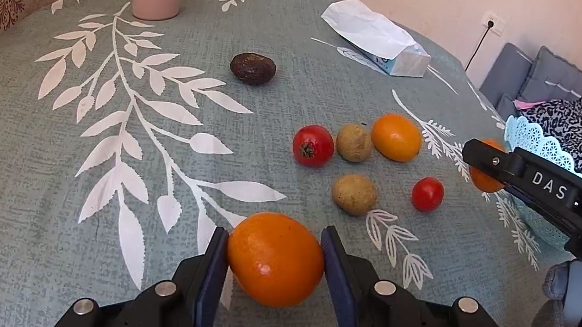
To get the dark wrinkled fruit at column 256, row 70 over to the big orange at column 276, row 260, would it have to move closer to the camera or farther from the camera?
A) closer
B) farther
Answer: A
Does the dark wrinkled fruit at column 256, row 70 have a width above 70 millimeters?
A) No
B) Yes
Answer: A
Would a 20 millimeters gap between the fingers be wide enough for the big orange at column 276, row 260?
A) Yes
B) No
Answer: B
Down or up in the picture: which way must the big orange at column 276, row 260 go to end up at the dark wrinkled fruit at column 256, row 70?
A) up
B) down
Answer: A
